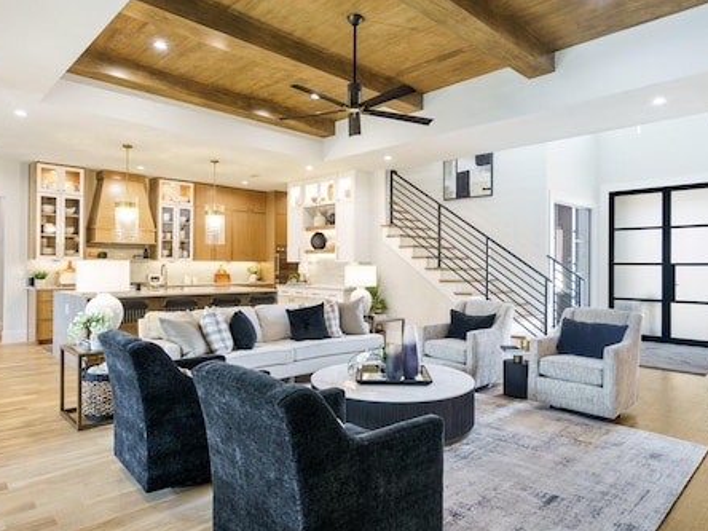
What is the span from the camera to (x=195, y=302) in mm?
7157

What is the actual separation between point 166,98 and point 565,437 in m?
5.40

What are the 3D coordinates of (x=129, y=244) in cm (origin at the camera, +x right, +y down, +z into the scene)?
(-421, -39, 953)

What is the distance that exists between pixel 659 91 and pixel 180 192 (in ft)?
26.6

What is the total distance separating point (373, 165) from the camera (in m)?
7.89

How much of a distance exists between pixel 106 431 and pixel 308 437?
2944mm

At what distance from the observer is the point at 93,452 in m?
3.58

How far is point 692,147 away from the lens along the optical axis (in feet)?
25.7

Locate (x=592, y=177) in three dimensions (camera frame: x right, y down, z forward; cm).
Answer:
(426, -157, 896)

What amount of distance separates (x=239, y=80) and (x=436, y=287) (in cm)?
410

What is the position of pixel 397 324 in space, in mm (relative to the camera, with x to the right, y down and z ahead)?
(714, 962, 8216)

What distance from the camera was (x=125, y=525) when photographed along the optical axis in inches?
103

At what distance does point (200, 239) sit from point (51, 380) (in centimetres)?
483

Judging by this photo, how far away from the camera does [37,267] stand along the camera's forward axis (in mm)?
8379

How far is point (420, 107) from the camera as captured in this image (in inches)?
239

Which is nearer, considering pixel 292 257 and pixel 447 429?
pixel 447 429

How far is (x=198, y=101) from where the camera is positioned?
591 centimetres

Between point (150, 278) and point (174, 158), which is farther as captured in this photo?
point (150, 278)

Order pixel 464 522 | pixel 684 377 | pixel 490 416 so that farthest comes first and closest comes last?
pixel 684 377 → pixel 490 416 → pixel 464 522

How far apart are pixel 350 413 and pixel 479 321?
236 centimetres

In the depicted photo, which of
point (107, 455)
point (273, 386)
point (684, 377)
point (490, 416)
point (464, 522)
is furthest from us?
point (684, 377)

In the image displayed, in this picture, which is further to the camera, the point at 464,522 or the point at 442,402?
the point at 442,402

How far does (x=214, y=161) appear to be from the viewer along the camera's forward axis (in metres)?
7.82
